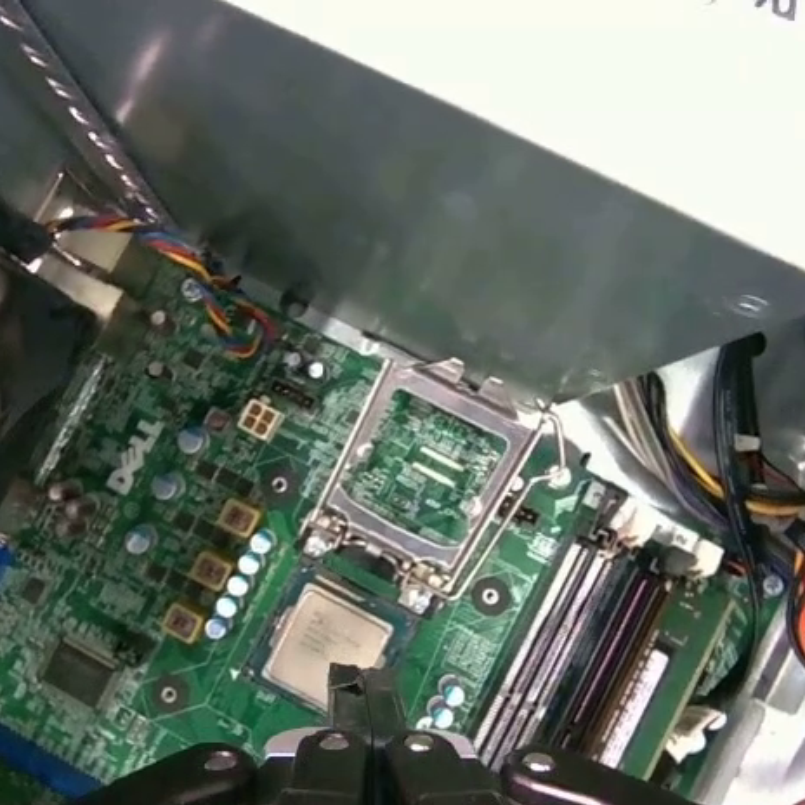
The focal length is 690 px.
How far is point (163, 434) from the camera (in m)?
0.23
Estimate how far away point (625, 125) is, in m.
0.08
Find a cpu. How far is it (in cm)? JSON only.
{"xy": [327, 644], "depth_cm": 21.2}
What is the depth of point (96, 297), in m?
0.20
